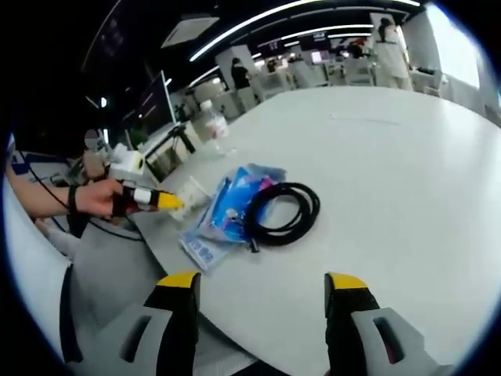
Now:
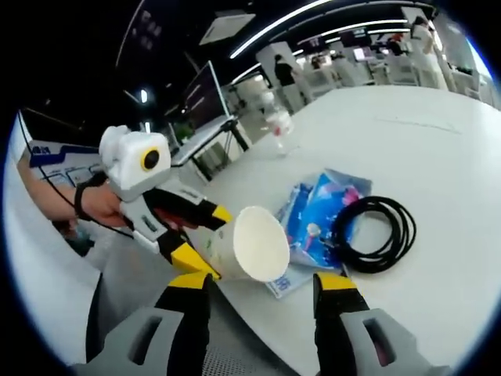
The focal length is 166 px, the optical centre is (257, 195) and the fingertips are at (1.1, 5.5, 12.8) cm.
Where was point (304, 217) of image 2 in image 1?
[224, 203]
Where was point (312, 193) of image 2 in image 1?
[232, 184]
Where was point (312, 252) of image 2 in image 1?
[229, 230]
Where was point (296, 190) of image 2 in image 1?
[222, 183]
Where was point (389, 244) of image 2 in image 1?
[295, 220]
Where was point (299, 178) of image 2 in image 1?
[225, 173]
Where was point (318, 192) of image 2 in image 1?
[238, 183]
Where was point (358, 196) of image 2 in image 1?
[272, 183]
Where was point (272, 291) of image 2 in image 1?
[198, 264]
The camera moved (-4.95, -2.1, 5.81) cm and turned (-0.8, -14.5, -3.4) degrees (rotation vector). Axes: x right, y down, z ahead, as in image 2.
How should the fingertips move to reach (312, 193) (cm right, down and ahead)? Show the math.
In image 1: (232, 184)
Lens distortion: too large to triangulate
Depth ≈ 23.1 cm
Right of the camera ≈ 7.9 cm
Down from the camera ≈ -0.3 cm
From the fingertips = (right, down, depth) − fingertips = (7.9, -0.3, 23.1) − (1.1, 5.5, 12.8) = (6.8, -5.8, 10.3) cm
Is that point where the fingertips would close? no
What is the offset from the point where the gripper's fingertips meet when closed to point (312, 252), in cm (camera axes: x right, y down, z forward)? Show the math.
In image 1: (229, 230)
Lens distortion: too large to triangulate
Depth ≈ 17.9 cm
Right of the camera ≈ 6.4 cm
Down from the camera ≈ 6.7 cm
From the fingertips = (right, down, depth) − fingertips = (6.4, 6.7, 17.9) − (1.1, 5.5, 12.8) = (5.3, 1.2, 5.1) cm
Is that point where the fingertips would close? no
